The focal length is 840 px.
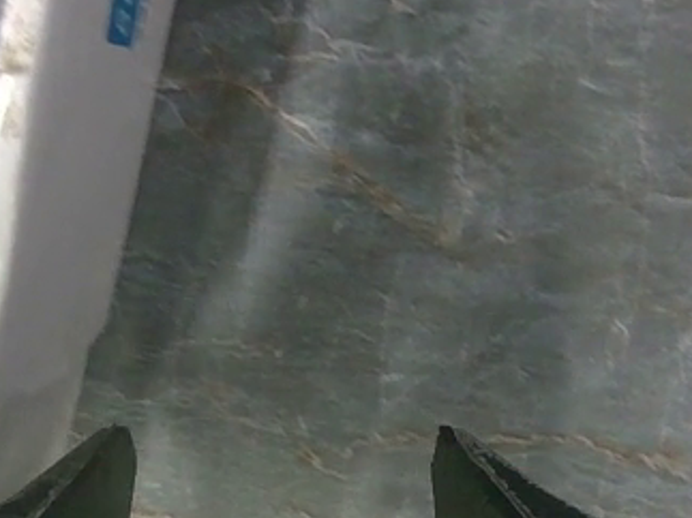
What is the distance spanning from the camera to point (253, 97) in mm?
151

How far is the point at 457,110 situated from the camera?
0.151m

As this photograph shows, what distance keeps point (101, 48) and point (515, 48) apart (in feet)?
0.240

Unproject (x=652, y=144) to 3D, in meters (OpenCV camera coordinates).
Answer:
(0.053, -0.020, 0.152)

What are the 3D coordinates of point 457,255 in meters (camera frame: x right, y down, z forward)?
(0.020, 0.000, 0.156)

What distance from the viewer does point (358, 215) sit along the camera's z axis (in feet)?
0.508

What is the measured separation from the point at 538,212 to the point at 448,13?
3.8 centimetres

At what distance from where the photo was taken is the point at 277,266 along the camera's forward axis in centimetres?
15.7

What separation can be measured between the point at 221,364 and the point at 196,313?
0.037 feet

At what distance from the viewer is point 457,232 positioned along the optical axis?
0.508 feet

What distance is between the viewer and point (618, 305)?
6.17 inches

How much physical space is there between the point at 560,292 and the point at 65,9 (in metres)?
0.100

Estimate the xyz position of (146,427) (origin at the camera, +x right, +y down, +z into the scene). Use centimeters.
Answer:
(-4.0, 3.3, 16.3)

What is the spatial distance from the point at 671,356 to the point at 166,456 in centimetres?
9.9

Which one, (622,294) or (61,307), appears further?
(622,294)

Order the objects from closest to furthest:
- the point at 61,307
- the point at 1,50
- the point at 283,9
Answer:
the point at 1,50, the point at 61,307, the point at 283,9

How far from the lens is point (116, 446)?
0.133 metres

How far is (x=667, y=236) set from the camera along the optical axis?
0.506ft

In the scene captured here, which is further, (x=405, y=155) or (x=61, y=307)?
(x=405, y=155)

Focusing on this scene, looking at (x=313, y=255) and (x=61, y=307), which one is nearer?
(x=61, y=307)

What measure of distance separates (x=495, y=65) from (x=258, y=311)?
0.061 m

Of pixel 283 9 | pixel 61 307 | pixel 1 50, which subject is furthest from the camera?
pixel 283 9

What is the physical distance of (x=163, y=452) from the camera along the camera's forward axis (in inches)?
6.45
